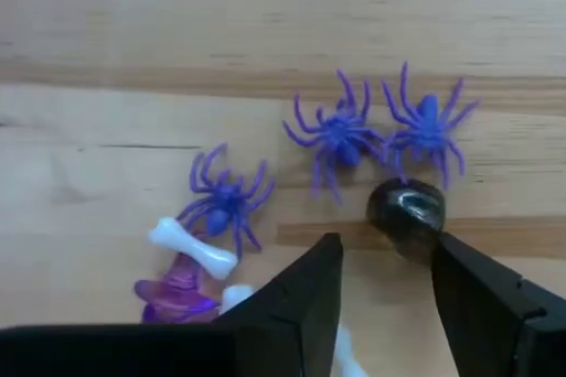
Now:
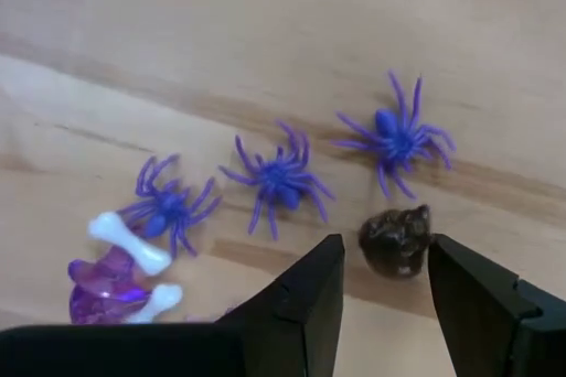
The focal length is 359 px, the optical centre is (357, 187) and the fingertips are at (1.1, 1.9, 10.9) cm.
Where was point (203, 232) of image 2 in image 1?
[264, 219]
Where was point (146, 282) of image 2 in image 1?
[214, 290]
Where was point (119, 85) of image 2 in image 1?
[161, 86]
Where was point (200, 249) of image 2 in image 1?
[263, 240]
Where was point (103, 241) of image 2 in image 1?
[167, 248]
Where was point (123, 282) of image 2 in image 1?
[190, 297]
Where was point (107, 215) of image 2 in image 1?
[166, 221]
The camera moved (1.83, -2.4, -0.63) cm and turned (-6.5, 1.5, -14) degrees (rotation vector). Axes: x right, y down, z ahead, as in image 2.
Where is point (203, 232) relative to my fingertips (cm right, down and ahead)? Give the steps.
Match in image 1: (264, 219)
Lens distortion: small
With the camera's turn undone = (264, 219) rotated by (6.5, -1.5, 14) degrees = (254, 154)
Shift in y = 154 - 232 = -78 px
Pixels from centre = 154 - 187 = -33 px
Depth = (focal length * move down - pixels from centre * move ahead) / shift = (359 * (-2.4) - (-33) * (-0.63)) / (-78) = (-861.6 - 20.79) / (-78) = -882.39 / (-78) = 11.3 cm
Right of the camera = (x - centre x) * depth / focal length = (203 - 357) * 11.3 / 359 = -4.8 cm
Down from the camera = (y - centre y) * depth / focal length = (232 - 187) * 11.3 / 359 = 1.4 cm
From the fingertips = (right, down, depth) - fingertips = (-4.8, 1.4, 11.3) - (1.1, 1.9, 10.9) = (-5.9, -0.5, 0.4) cm
Between the fingers? no
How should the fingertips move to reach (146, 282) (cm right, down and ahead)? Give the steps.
Match in image 1: (214, 290)
Lens distortion: small
With the camera's turn undone = (214, 290) rotated by (6.5, -1.5, 14) degrees = (190, 210)
Shift in y = 210 - 282 = -72 px
Pixels from centre = 210 - 187 = 23 px
Depth = (focal length * move down - pixels from centre * move ahead) / shift = (359 * (-2.4) - 23 * (-0.63)) / (-72) = (-861.6 - (-14.49)) / (-72) = -847.11 / (-72) = 11.8 cm
Right of the camera = (x - centre x) * depth / focal length = (146 - 357) * 11.8 / 359 = -6.9 cm
Down from the camera = (y - centre y) * depth / focal length = (282 - 187) * 11.8 / 359 = 3.1 cm
From the fingertips = (right, down, depth) - fingertips = (-6.9, 3.1, 11.8) - (1.1, 1.9, 10.9) = (-8.0, 1.2, 0.9) cm
Between the fingers? no
